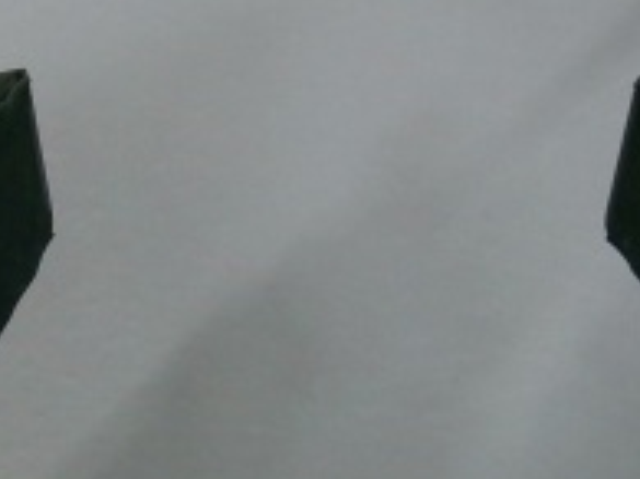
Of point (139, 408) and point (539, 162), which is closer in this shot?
point (139, 408)

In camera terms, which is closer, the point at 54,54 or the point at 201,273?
the point at 201,273

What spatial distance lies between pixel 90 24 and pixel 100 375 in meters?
0.092

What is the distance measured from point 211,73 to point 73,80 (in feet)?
0.113

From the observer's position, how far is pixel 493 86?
0.573ft

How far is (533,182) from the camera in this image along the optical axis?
0.165m

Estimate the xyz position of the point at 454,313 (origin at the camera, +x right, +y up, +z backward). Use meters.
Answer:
(0.028, -0.015, -0.152)

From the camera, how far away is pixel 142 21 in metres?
0.181

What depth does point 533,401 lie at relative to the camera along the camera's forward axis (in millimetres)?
146

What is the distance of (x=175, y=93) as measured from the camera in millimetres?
172

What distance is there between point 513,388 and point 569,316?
2.0 centimetres

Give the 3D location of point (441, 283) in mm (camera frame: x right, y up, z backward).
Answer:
(26, -9, -155)

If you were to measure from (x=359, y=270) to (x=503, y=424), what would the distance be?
0.137ft

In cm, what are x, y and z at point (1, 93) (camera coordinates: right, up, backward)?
(-4.0, 1.8, -8.6)

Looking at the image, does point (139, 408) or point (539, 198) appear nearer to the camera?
point (139, 408)

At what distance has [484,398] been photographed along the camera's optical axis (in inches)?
5.73

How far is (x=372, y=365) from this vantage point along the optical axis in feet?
0.484

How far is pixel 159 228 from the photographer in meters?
0.158

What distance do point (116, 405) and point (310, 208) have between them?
0.058 meters

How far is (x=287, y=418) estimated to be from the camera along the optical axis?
0.143 meters

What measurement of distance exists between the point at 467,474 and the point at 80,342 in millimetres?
81
